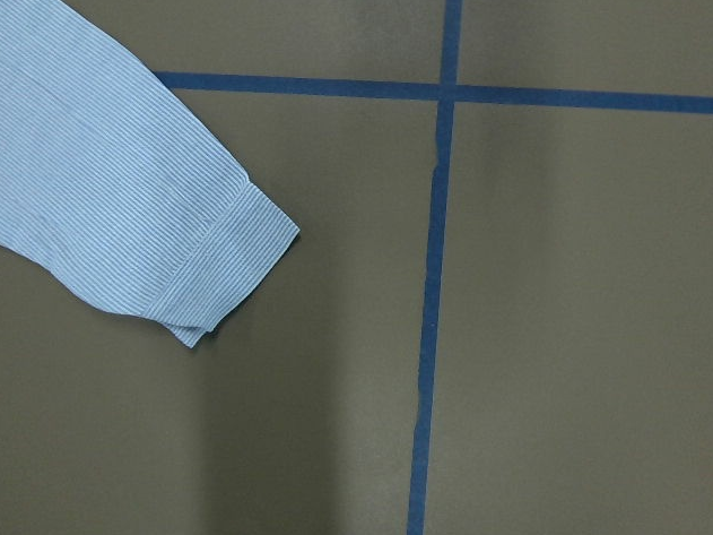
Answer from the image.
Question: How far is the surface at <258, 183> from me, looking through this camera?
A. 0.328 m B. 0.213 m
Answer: A

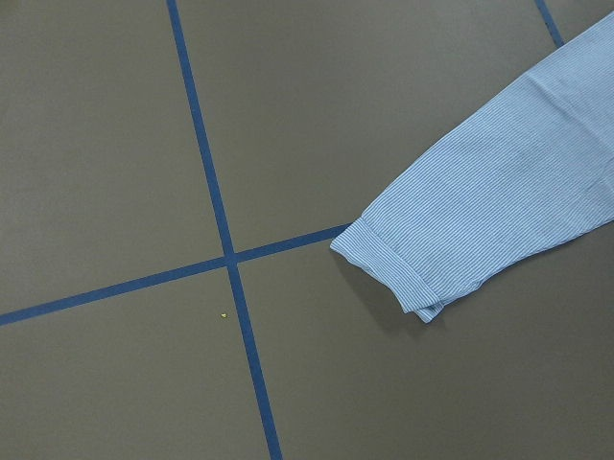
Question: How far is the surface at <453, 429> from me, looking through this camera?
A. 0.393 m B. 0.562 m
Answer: A

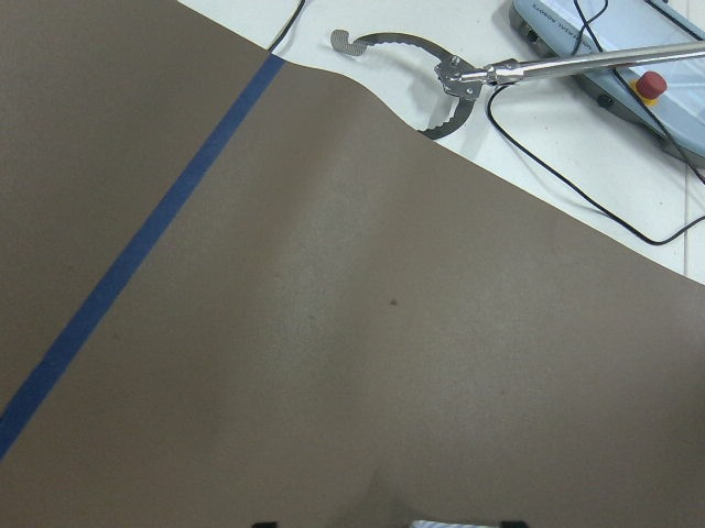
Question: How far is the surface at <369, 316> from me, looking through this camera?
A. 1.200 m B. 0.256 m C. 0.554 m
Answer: B

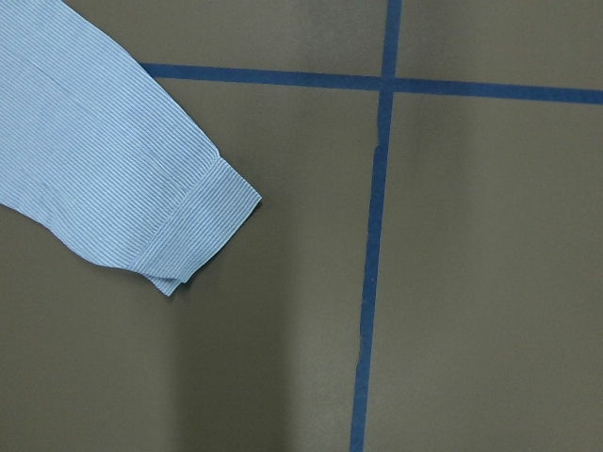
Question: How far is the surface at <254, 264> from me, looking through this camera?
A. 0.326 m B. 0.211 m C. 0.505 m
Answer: A

